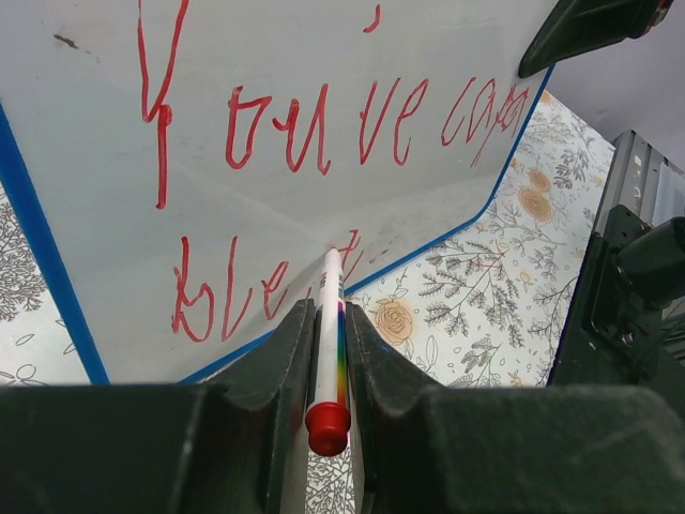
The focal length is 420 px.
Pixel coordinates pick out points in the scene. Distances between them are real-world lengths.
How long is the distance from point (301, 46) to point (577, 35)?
7.60 inches

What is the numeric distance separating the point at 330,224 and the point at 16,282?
0.150m

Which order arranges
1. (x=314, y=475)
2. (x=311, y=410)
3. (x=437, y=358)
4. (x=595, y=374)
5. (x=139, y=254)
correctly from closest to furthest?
(x=311, y=410), (x=139, y=254), (x=314, y=475), (x=437, y=358), (x=595, y=374)

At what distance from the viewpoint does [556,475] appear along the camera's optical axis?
0.097 ft

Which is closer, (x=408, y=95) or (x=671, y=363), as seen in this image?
(x=408, y=95)

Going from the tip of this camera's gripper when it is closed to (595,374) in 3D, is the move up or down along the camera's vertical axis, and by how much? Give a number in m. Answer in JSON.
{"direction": "down", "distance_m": 0.069}

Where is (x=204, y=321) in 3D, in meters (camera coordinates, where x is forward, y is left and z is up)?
(0.179, 0.055, -0.026)

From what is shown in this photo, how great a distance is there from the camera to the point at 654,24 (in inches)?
9.82

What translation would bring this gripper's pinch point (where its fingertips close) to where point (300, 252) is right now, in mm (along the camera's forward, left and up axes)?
(49, 15, 22)

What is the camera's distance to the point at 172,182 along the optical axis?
128 millimetres

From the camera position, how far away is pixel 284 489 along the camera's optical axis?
68 mm

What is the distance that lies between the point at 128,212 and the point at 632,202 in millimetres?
543

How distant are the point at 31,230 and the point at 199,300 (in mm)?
70

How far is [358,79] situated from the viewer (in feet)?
0.510

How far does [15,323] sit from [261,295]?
0.362 ft

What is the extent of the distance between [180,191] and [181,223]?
0.013m

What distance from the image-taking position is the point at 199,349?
0.190m

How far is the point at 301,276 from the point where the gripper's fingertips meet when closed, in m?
0.065

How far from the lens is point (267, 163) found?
0.490 feet

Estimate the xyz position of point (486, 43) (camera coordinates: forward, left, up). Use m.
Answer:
(0.200, -0.073, 0.105)

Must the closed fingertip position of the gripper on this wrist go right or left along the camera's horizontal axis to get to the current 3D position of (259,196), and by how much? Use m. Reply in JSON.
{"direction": "left", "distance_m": 0.027}

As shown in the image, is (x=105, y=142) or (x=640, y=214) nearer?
(x=105, y=142)

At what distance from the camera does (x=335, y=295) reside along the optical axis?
0.154 m

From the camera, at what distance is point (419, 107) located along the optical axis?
0.634ft

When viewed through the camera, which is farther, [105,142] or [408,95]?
[408,95]

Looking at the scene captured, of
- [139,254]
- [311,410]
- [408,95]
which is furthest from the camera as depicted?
[408,95]

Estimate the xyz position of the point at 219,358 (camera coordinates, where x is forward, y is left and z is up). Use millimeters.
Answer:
(205, 56, -47)
